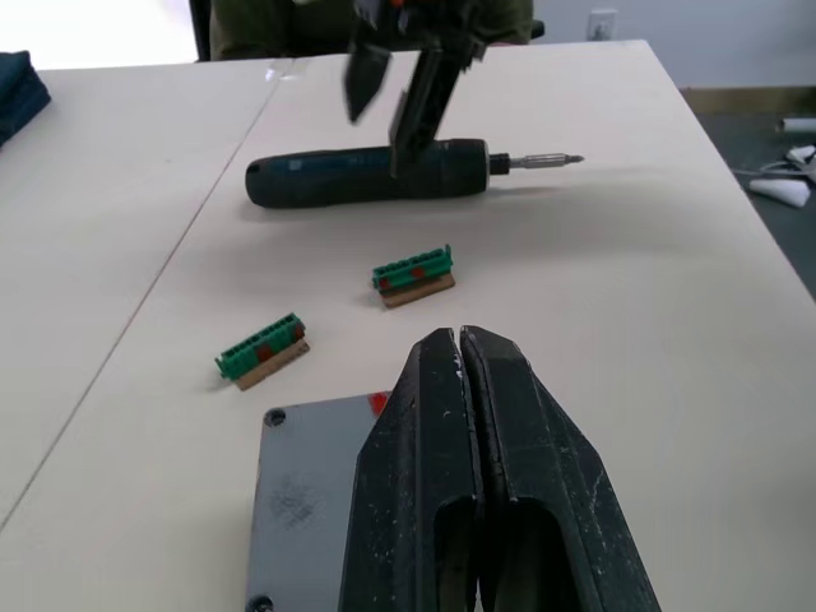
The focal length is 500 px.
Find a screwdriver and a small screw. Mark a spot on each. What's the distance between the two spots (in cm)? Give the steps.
Screwdriver: pixel (313, 179), depth ≈ 35.2 cm
Small screw: pixel (276, 415), depth ≈ 18.1 cm
Offset across the image ≈ 13.0 cm
Depth offset = 35.2 - 18.1 = 17.1 cm
Distance = √(offset across the image² + depth offset²) = √(13.0² + 17.1²) = 21.5 cm
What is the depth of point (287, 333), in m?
0.267
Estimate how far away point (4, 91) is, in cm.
50.1
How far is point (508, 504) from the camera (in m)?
0.057
